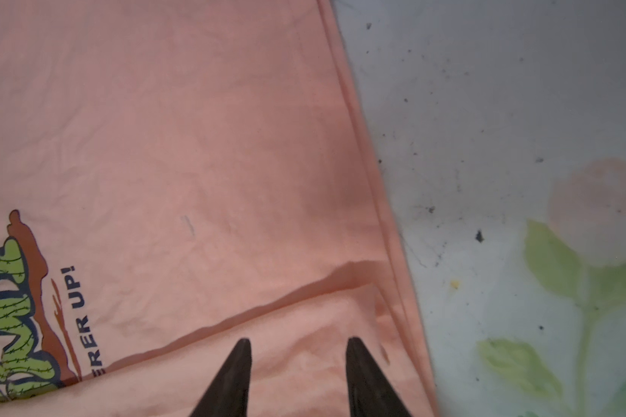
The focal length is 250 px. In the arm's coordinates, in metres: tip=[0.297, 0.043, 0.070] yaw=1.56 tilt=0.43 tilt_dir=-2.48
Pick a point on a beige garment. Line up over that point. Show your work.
Beige garment: pixel (165, 207)
Spot straight below the gripper: (322, 283)
Offset right in the image ≈ -0.106 m
Offset up in the image ≈ 0.039 m
Image right, in the arm's axes = (cos(yaw), sin(yaw)) = (cos(1.56), sin(1.56)) = (0.011, 1.000)
Image up, in the arm's axes = (-sin(yaw), cos(yaw)) = (-1.000, 0.011)
Move = offset right × image right + offset up × image up = -0.106 × (0.011, 1.000) + 0.039 × (-1.000, 0.011) = (-0.040, -0.106) m
Target = tip + move = (0.297, 0.043) + (-0.040, -0.106) = (0.257, -0.063) m
Length of the move = √((-0.040)² + (-0.106)²) = 0.113 m
Lined up before moving (within 0.02 m)? 0.113 ≥ 0.02, so no
